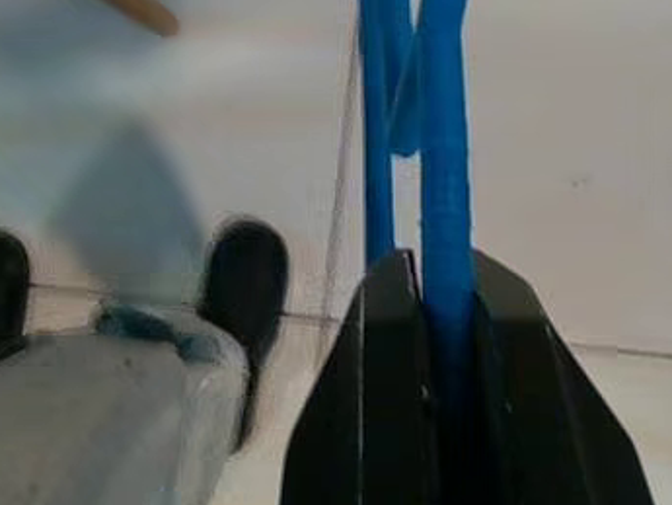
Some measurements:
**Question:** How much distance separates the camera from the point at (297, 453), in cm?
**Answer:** It's roughly 7.3 cm from the lens.

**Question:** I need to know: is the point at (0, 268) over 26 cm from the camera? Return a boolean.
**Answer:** True

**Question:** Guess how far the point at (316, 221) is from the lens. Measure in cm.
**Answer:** It's roughly 60.5 cm from the lens.

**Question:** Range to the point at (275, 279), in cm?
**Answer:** I'd estimate 62.3 cm.

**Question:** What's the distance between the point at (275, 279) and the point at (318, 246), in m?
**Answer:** I'd say 0.044 m.

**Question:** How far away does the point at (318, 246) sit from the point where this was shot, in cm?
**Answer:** Depth: 61.0 cm.

